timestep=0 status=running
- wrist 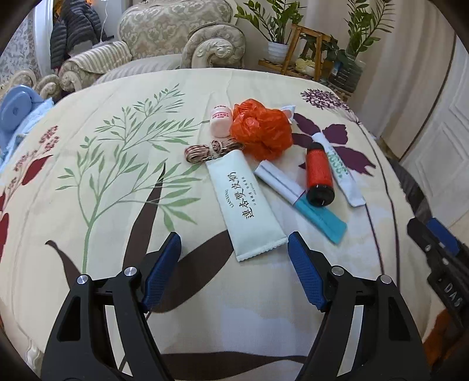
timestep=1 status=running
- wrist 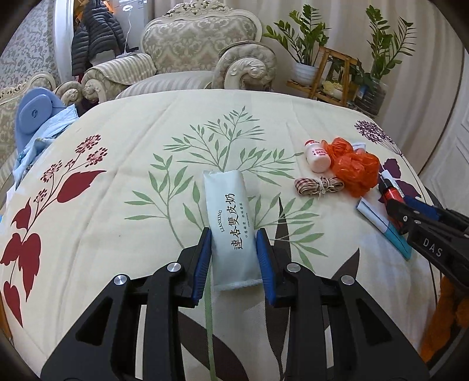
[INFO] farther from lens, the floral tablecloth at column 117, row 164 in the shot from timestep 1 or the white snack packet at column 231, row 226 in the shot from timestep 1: the floral tablecloth
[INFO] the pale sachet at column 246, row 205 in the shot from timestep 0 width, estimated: 0.03m
